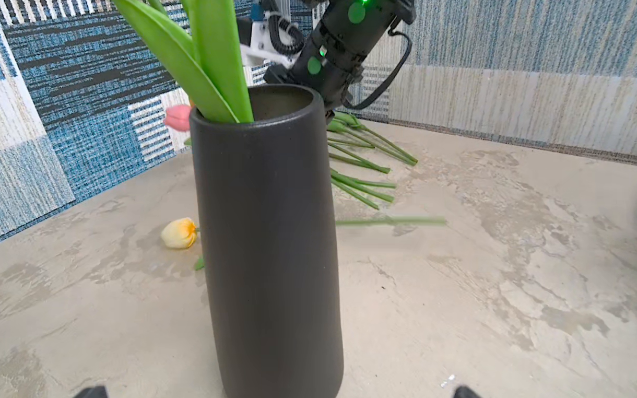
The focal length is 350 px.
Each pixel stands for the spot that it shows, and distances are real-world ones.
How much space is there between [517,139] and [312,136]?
25.33 inches

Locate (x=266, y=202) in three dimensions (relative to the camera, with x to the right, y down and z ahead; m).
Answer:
(-0.027, 0.002, 0.171)

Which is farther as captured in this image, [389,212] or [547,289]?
[389,212]

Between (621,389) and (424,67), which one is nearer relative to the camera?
(621,389)

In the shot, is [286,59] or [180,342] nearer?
[180,342]

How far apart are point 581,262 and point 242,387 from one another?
14.48 inches

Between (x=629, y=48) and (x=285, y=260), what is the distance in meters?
0.642

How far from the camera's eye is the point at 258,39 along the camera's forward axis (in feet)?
1.273

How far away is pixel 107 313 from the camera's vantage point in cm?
34.4

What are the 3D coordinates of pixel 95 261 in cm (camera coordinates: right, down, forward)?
(-28.3, 7.5, 41.2)

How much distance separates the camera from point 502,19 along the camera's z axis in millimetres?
636

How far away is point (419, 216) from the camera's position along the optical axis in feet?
1.569

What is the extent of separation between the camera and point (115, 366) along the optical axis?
0.293 metres

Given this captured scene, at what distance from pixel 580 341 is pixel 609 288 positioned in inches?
3.25

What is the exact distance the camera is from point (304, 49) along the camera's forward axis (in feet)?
1.154

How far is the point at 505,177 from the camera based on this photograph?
555mm

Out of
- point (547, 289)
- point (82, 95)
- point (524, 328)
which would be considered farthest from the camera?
point (82, 95)

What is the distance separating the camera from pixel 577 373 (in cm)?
29.7

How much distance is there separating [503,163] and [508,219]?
16.0cm

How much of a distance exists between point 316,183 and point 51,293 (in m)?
0.372

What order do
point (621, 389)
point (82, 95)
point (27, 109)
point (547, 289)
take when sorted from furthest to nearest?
point (82, 95), point (27, 109), point (547, 289), point (621, 389)

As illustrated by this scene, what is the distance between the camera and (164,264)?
406 millimetres

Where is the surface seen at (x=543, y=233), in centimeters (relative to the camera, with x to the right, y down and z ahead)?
(25.8, 3.8, 44.5)
